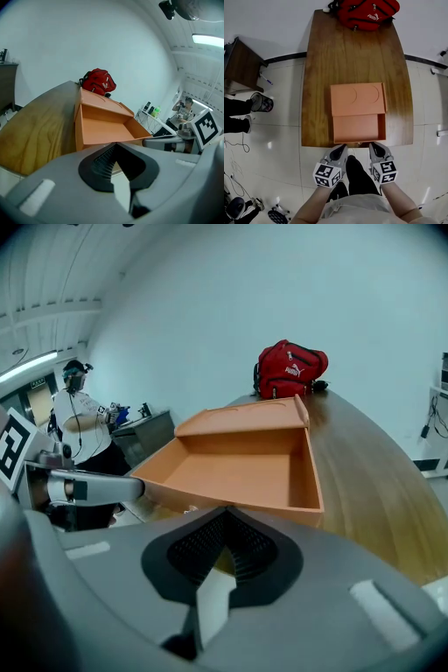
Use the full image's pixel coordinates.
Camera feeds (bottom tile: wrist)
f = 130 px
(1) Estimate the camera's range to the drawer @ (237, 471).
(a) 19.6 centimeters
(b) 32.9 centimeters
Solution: a
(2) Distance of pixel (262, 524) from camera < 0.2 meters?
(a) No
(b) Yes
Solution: b
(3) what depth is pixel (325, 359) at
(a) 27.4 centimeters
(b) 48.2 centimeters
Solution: b
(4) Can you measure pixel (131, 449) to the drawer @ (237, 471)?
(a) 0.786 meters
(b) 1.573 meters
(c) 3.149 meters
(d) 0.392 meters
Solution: b
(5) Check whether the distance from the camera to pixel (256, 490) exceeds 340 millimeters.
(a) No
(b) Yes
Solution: a
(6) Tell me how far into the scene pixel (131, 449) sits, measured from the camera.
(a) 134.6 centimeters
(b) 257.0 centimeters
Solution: a
